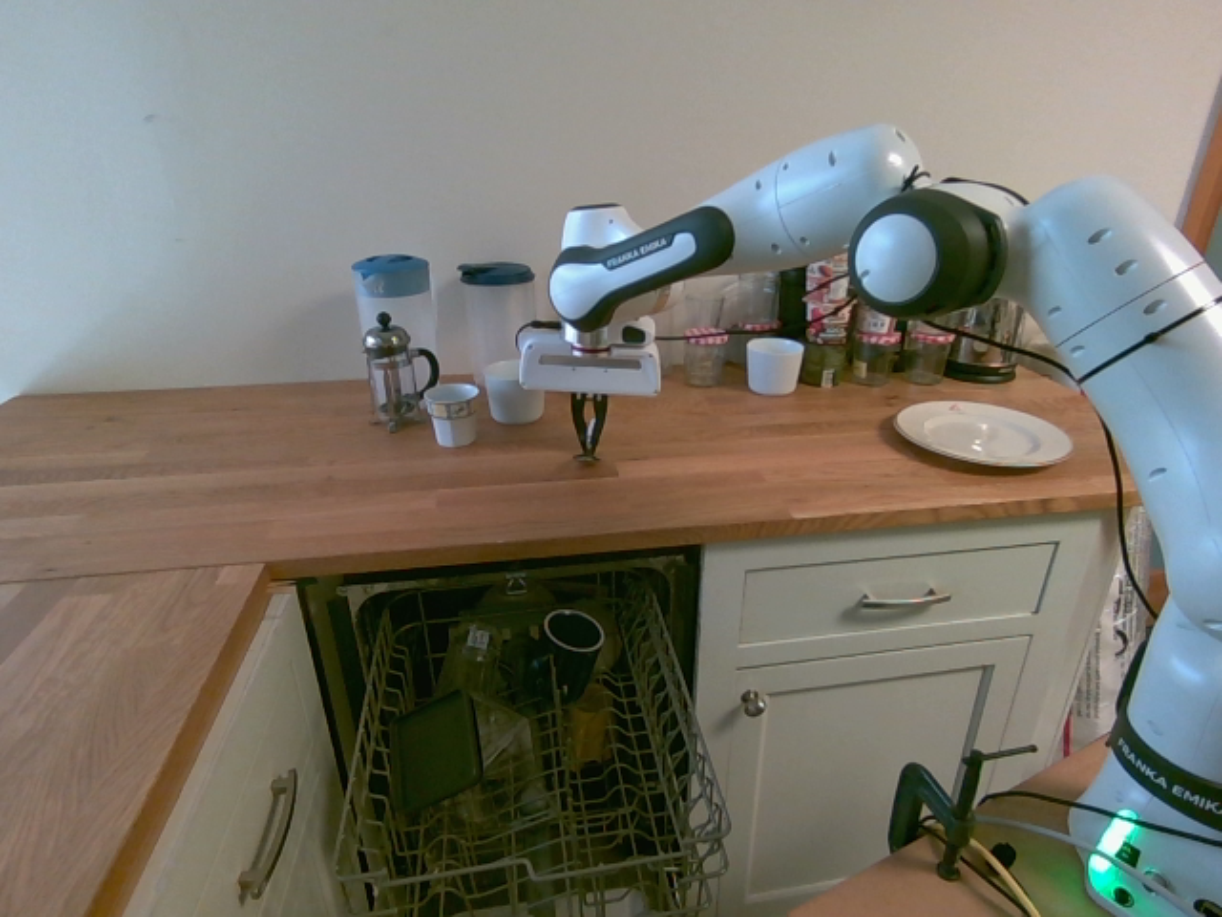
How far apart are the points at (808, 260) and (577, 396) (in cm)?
42.1
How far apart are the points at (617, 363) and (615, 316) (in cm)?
17.2
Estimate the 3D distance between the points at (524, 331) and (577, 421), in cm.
14.9
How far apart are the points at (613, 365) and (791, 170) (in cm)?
40.5
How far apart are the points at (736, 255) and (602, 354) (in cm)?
31.8
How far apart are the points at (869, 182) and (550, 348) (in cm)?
50.1
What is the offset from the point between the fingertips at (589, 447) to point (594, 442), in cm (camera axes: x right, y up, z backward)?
0.9, 0.8, 1.8
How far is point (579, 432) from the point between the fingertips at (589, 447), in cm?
3.4
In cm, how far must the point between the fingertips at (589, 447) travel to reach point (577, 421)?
5.2
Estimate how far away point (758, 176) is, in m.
0.748
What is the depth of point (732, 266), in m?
0.774
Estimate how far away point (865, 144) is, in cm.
66.6
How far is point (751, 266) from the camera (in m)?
0.775
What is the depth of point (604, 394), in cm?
108.4
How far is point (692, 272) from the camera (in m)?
0.780
